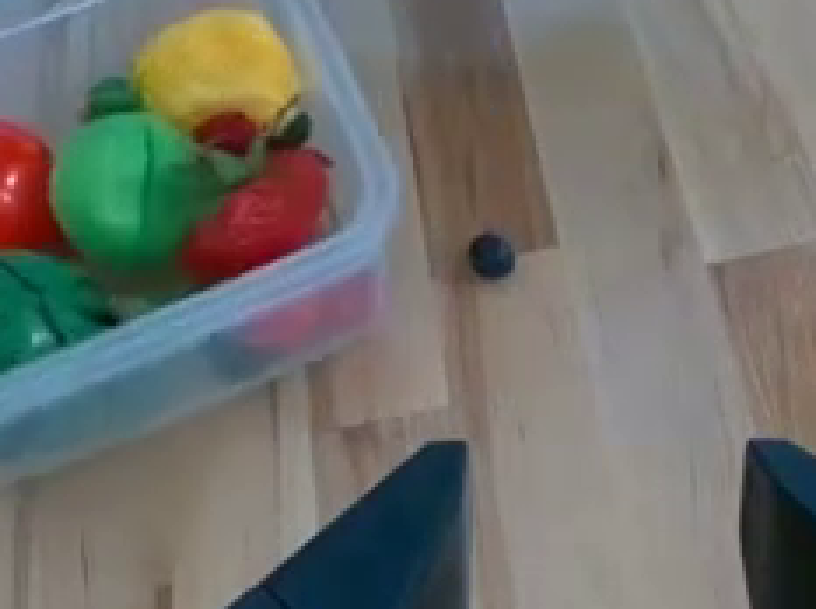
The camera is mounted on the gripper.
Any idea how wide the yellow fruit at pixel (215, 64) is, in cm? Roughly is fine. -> 6 cm
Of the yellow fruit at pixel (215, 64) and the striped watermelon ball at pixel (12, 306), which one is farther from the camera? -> the yellow fruit
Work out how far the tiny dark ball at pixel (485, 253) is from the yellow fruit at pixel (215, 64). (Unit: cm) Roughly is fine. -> 11 cm
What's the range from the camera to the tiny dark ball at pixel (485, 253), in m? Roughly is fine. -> 0.38 m
